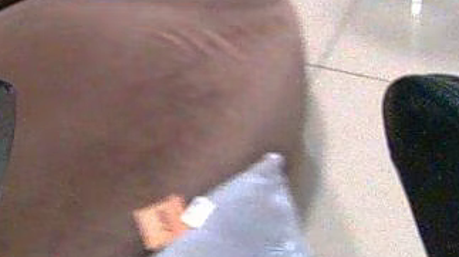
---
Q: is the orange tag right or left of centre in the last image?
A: left
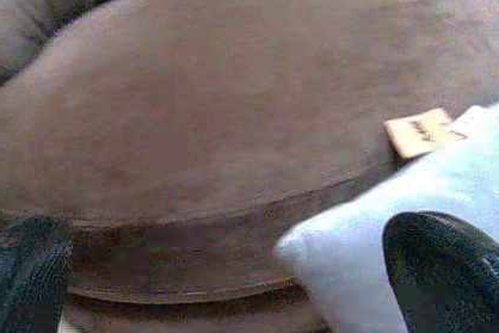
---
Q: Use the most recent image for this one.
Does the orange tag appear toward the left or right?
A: right
